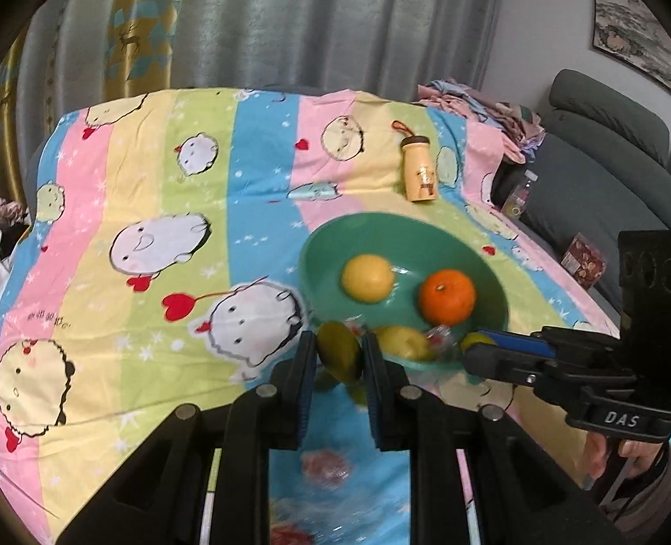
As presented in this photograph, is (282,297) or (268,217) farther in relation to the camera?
(268,217)

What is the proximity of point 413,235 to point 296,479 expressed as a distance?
289 millimetres

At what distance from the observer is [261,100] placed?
424mm

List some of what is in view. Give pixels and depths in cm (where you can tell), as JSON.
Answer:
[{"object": "cream cylindrical bottle", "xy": [419, 171], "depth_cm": 49.9}, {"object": "grey sofa", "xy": [604, 162]}, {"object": "bowl", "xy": [324, 245], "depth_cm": 27.5}, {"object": "sheet", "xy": [122, 337], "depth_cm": 20.8}, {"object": "dimpled yellow lemon", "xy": [368, 278], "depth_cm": 27.6}]

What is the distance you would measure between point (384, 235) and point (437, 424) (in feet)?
0.908

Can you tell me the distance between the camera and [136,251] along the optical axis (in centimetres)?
30.4

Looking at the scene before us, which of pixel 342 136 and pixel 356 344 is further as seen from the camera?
pixel 342 136

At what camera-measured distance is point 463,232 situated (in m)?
0.474

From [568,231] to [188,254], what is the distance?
87.9cm

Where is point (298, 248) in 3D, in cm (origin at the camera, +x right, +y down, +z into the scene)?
(-5.0, -3.2, 36.1)

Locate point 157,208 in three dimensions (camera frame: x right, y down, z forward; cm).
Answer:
(-31.7, -11.3, 39.2)

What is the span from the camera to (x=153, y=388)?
18.2 cm

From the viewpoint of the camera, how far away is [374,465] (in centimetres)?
16.9

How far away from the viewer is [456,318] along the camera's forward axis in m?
0.259

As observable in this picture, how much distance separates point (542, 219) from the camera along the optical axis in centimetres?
60.7

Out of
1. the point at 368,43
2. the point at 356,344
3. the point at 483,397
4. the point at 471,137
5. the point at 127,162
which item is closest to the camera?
the point at 356,344

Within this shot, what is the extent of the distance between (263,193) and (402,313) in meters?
0.342

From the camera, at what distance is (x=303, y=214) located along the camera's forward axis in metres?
0.433
